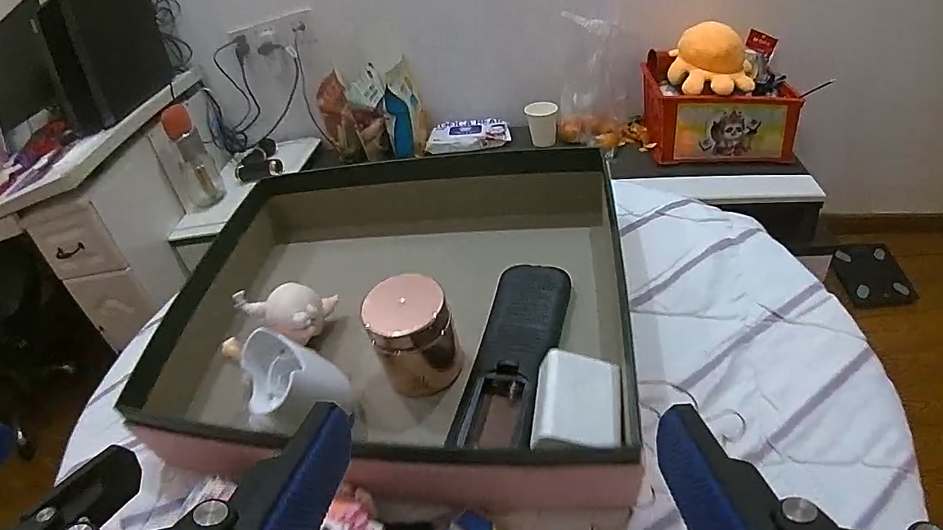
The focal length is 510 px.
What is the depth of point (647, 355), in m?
0.26
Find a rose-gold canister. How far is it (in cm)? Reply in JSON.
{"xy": [403, 313], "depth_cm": 23.7}
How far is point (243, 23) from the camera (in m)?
0.98
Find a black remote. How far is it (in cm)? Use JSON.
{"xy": [526, 321], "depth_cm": 27.3}
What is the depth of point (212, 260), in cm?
30.4
